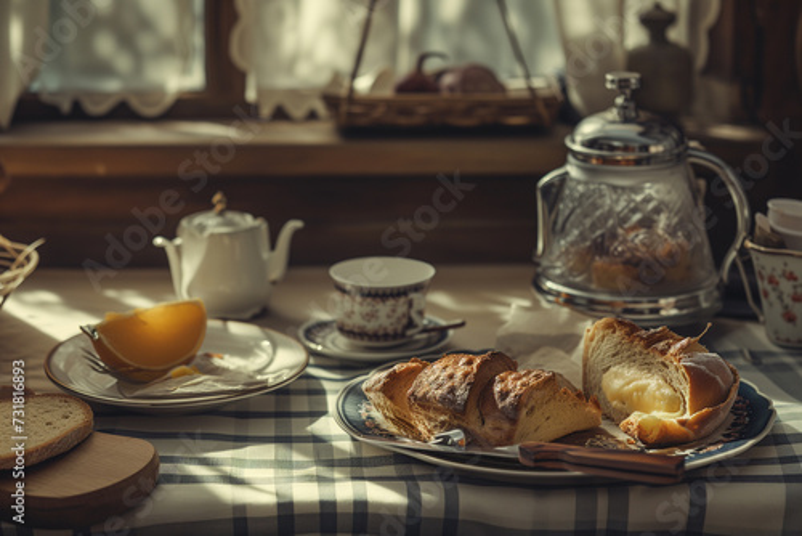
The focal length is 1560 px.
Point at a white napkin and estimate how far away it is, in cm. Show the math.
Position in the image: (202, 381)
Edge pixels: (119, 390), (275, 374)
Apparent size = sqrt((275 - 119)^2 + (390 - 374)^2) = 157 px
Actual size ≈ 11.7 cm
Distance = focal length * actual size / apparent size = 1560 * 11.7 / 157 = 116.3 cm
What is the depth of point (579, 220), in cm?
134.2
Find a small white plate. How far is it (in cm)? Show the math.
Position in the image: (218, 339)
Edge pixels: (52, 381), (308, 355)
Apparent size = sqrt((308 - 52)^2 + (381 - 355)^2) = 257 px
Actual size ≈ 20.2 cm
Distance = focal length * actual size / apparent size = 1560 * 20.2 / 257 = 122.6 cm
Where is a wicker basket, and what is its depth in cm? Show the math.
Position in the image: (445, 109)
Edge pixels: (329, 109), (558, 109)
Apparent size = 558 - 329 = 229 px
Actual size ≈ 22.3 cm
Distance = focal length * actual size / apparent size = 1560 * 22.3 / 229 = 151.9 cm
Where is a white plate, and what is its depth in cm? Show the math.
Position in the image: (510, 471)
Edge pixels: (347, 432), (770, 429)
Apparent size = sqrt((770 - 347)^2 + (432 - 429)^2) = 423 px
Actual size ≈ 29.7 cm
Distance = focal length * actual size / apparent size = 1560 * 29.7 / 423 = 109.5 cm
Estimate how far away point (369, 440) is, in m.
1.08
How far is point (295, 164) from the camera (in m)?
1.53
